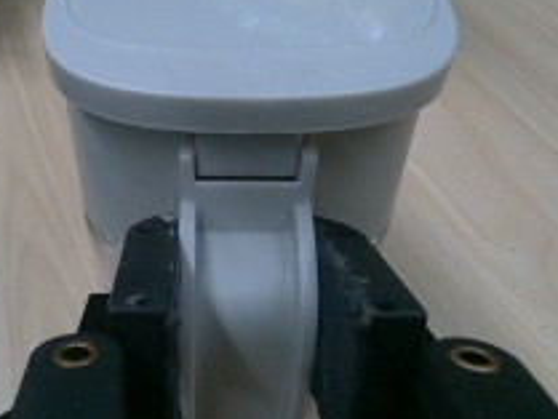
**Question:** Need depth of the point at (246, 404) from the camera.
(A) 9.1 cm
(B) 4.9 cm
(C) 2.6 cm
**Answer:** A

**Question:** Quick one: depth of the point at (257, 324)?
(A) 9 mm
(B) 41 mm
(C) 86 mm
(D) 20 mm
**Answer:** C

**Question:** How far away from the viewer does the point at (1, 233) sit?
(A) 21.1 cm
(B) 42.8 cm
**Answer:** A

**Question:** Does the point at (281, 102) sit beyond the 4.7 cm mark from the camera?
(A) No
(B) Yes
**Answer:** B

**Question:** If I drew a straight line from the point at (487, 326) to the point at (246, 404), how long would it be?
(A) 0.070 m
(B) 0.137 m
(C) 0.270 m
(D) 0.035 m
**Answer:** B

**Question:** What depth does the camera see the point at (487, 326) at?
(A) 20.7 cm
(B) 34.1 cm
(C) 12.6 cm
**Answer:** A

